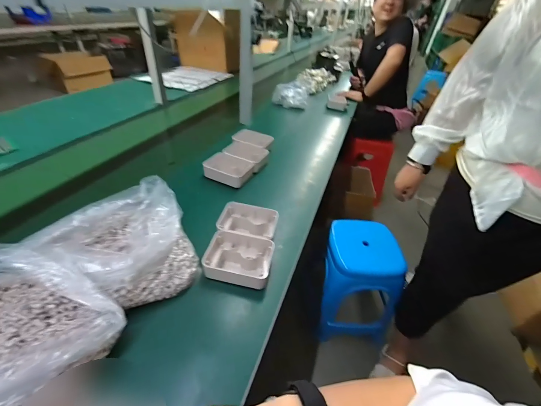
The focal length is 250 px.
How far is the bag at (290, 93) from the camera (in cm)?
128.0
